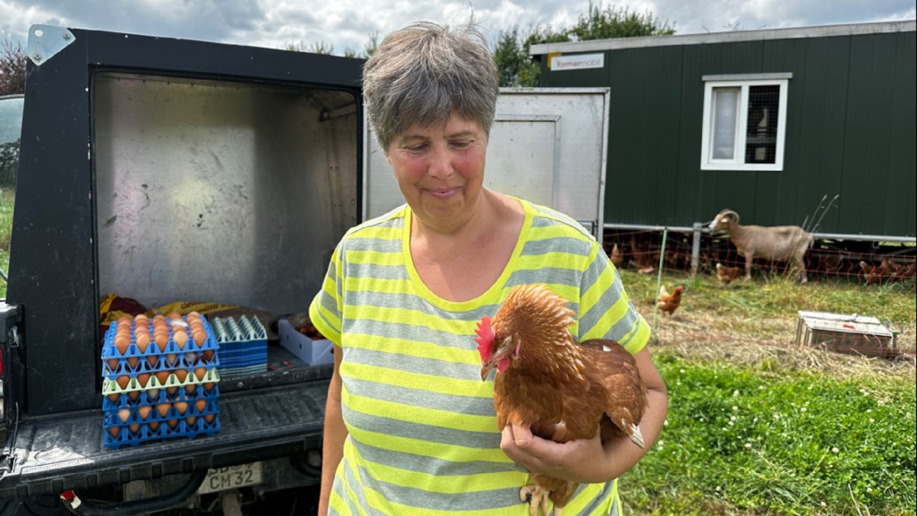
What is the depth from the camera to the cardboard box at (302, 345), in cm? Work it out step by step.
Edges: (277, 331), (333, 360)
True size parallel to the image plane ~ 39.2 cm
Size in the image = sqrt((333 - 277)**2 + (360 - 331)**2) = 63 px
Focal length ~ 640 px
Distance from the camera = focal length * true size / size in the image = 640 * 39.2 / 63 = 398.2 cm
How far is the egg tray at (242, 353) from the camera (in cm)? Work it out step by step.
Edges: (217, 355), (268, 355)
True size parallel to the image plane ~ 27.9 cm
Size in the image = 268 - 217 = 51 px
Distance from the camera = focal length * true size / size in the image = 640 * 27.9 / 51 = 350.1 cm
